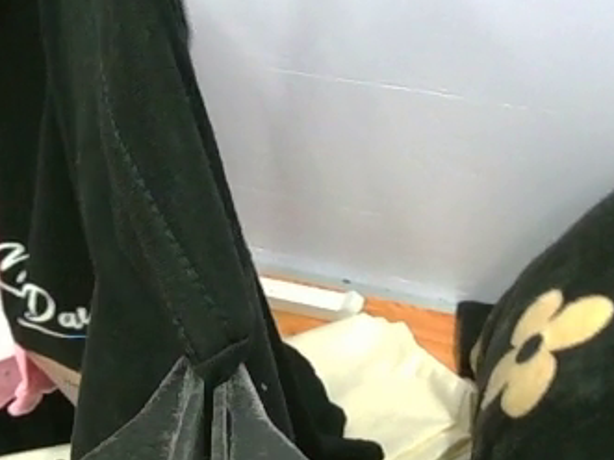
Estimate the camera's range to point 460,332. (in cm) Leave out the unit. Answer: 78.5
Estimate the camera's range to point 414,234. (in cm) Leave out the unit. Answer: 82.4
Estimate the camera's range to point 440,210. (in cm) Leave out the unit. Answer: 79.9
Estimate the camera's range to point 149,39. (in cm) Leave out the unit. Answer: 14.3
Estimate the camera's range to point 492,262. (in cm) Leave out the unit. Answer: 81.7
